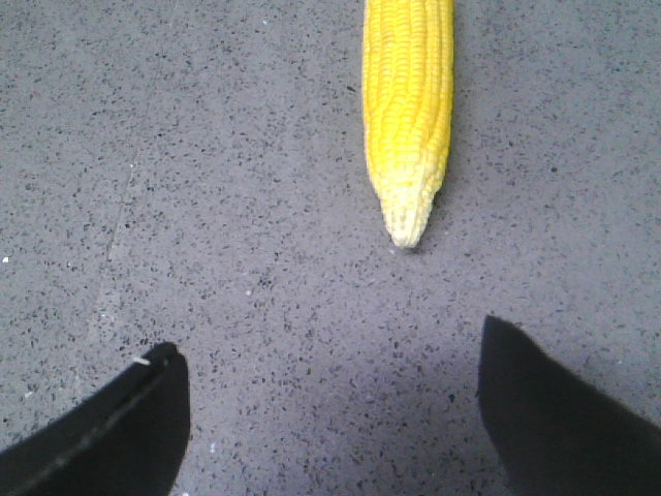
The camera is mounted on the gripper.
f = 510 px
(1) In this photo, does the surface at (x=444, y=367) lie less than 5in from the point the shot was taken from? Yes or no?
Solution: no
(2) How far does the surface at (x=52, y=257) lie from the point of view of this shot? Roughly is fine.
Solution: 27cm, roughly.
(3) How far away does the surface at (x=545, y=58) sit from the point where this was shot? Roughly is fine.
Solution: Roughly 32cm from the viewpoint.
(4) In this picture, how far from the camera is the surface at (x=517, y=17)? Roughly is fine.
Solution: Around 34cm.
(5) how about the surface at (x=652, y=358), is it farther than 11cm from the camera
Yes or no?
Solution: yes
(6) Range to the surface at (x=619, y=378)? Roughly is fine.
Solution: It's about 23cm away.
